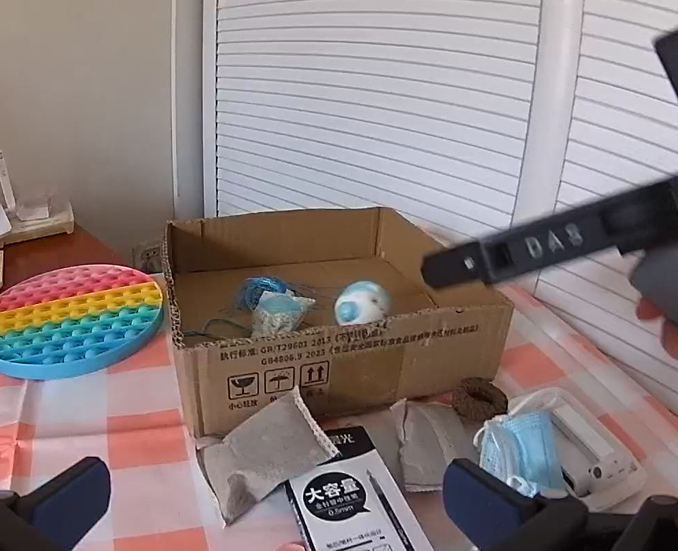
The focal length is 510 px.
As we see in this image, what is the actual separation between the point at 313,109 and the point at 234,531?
73.0cm

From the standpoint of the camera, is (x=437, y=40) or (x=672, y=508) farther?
(x=437, y=40)

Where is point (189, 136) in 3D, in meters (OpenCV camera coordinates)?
(-0.325, -0.317, 1.086)

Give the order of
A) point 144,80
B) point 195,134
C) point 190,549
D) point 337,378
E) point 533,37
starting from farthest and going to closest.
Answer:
point 195,134, point 144,80, point 533,37, point 337,378, point 190,549

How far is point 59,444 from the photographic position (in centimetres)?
30.7

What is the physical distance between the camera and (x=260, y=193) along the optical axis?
1.018 metres

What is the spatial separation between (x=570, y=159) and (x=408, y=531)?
1.500 feet

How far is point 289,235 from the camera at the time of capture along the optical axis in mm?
564

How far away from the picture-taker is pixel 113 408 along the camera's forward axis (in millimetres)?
353

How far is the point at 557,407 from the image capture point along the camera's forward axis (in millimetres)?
358

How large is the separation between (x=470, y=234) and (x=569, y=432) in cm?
40.6

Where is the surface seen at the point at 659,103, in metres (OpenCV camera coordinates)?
(0.341, -0.191, 0.445)

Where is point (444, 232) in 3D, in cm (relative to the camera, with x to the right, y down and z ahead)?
(15.4, -6.5, 73.6)

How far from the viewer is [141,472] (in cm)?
30.0

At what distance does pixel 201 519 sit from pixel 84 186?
0.881 m

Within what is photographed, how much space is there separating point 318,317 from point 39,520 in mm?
394

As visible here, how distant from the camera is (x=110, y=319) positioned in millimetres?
440

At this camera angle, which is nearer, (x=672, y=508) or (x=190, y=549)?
(x=672, y=508)

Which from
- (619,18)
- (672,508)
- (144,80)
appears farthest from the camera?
(144,80)

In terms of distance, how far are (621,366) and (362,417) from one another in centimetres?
37.3

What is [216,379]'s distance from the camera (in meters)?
0.312

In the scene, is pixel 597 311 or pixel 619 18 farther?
pixel 597 311

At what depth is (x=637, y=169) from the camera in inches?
19.11
